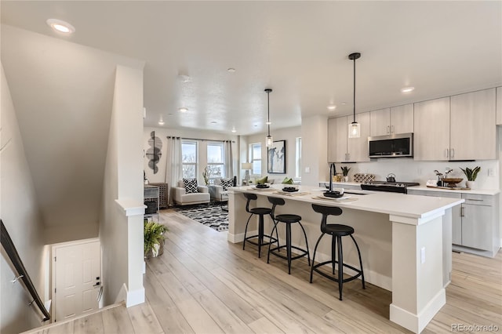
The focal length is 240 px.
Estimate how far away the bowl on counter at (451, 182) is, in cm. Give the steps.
Endpoints: (442, 179), (463, 179)
Real span ≈ 36.2 cm
Span in the image = 463 - 442 = 21 px
Depth = focal length · real span / span in the image = 240 · 36.2 / 21 = 413.7 cm
